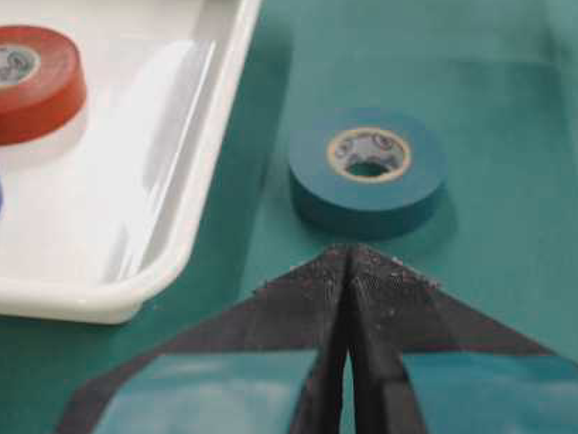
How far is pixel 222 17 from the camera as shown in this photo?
43.6 cm

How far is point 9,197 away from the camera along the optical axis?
344 mm

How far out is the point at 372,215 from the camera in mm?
324

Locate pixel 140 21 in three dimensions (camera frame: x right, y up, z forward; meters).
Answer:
(-0.070, 0.093, 0.431)

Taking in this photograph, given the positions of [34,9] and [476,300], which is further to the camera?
[34,9]

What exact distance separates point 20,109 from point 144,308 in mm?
100

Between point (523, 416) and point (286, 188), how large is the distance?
0.279 m

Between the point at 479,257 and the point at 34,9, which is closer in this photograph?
the point at 479,257

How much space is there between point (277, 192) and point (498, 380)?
0.272 metres

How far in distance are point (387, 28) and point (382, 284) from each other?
347mm

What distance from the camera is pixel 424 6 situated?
1.530 feet

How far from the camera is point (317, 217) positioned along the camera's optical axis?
0.334 meters

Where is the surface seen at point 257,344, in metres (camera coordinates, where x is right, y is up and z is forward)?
(-0.003, -0.014, 0.098)

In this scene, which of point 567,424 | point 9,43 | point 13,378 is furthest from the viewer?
point 9,43

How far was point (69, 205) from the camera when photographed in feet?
1.116

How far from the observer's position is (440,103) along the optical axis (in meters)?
0.401

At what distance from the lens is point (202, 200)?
0.947 feet

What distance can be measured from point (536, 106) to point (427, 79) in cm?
5.1

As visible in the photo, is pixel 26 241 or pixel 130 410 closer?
pixel 130 410

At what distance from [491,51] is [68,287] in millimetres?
258

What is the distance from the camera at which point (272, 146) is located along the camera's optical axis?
375 mm

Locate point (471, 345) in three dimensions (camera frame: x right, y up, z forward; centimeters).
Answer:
(2.0, -1.4, 9.6)

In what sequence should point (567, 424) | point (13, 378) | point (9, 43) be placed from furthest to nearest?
1. point (9, 43)
2. point (13, 378)
3. point (567, 424)
